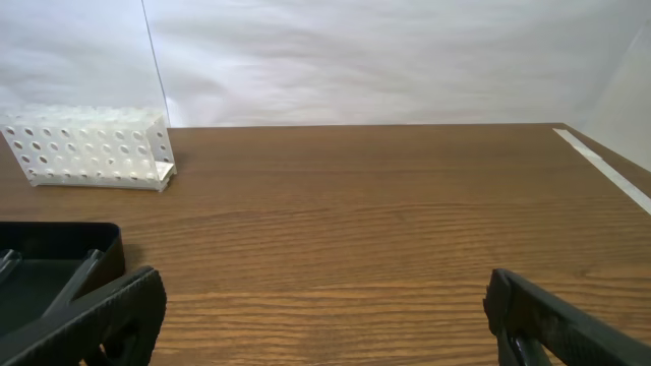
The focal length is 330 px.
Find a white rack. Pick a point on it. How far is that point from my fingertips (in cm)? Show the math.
Where the fingertips would meet: at (324, 288), depth ≈ 9.9 cm
White rack: at (100, 146), depth ≈ 42.2 cm
Forward = object depth - fingertip depth = 42.2 - 9.9 = 32.3 cm
Right of the fingertips ≈ -28.5 cm
Down from the fingertips ≈ -8.1 cm
Distance = √(forward² + right² + down²) = √(32.3² + (-28.5)² + (-8.1)²) = 43.8 cm
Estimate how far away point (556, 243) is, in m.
0.37
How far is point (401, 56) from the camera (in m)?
0.57
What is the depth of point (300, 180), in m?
0.47
